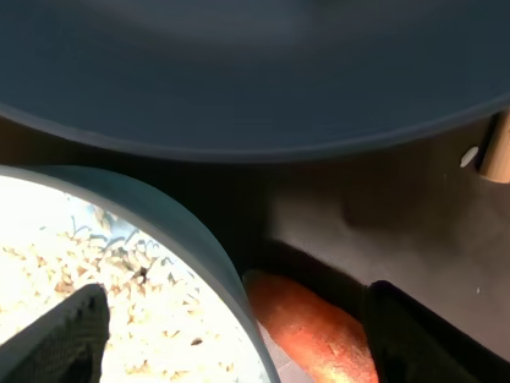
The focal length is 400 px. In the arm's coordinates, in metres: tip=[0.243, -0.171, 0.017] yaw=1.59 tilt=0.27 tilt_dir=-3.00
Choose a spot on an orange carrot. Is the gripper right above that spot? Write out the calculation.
Orange carrot: pixel (313, 329)
Going straight down, the gripper lands at: (235, 260)
Offset right in the picture: about 0.022 m
Offset up in the picture: about -0.012 m
Picture right, in the arm's axes = (cos(yaw), sin(yaw)) = (cos(1.59), sin(1.59)) = (-0.019, 1.000)
Picture up, in the arm's axes = (-sin(yaw), cos(yaw)) = (-1.000, -0.019)
Move = offset right * picture right + offset up * picture up = 0.022 * (-0.019, 1.000) + (-0.012) * (-1.000, -0.019) = (0.012, 0.022) m
Goal = tip + move = (0.243, -0.171) + (0.012, 0.022) = (0.255, -0.149) m
Distance to move = sqrt(0.012^2 + 0.022^2) = 0.025 m
Lined up (within 0.02 m)? 0.025 >= 0.02, so no
